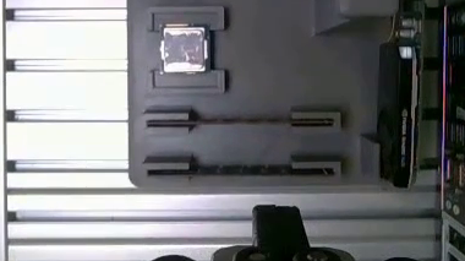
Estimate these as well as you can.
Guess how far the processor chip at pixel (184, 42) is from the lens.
14.0 in
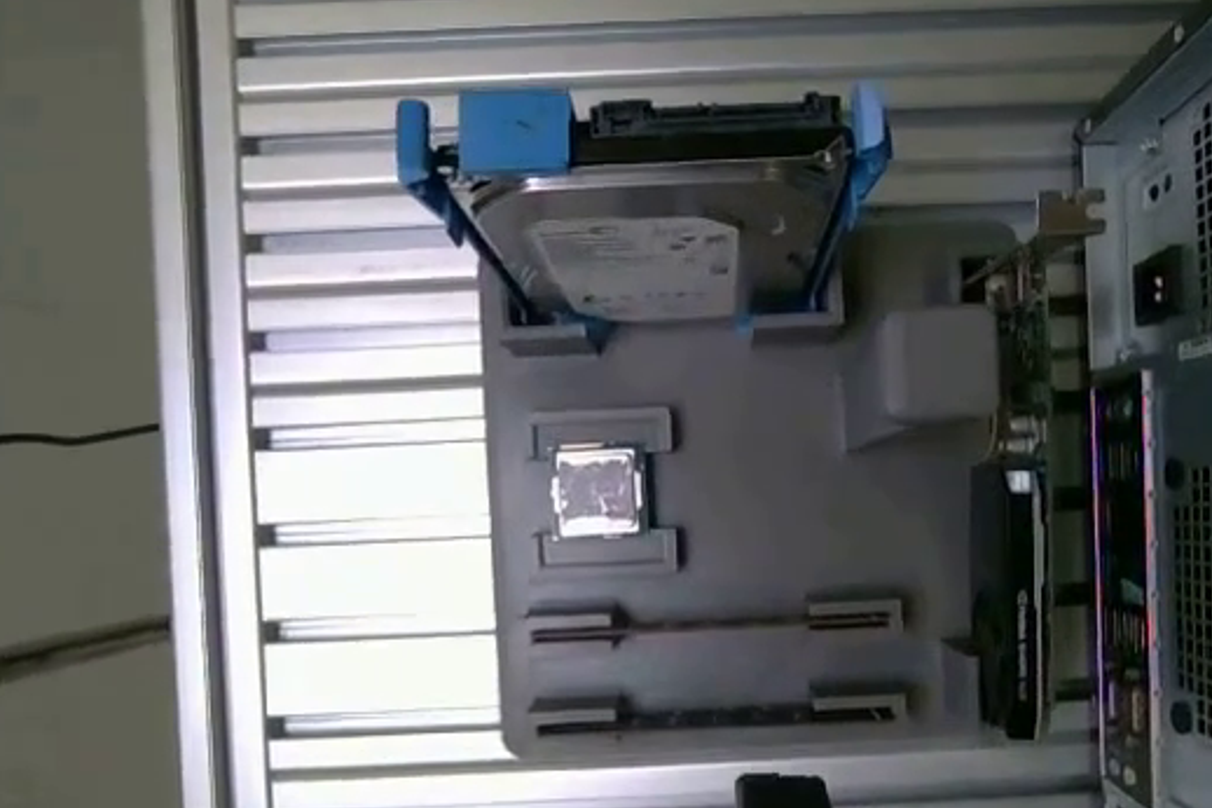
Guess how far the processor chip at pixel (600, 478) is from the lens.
14.0 in
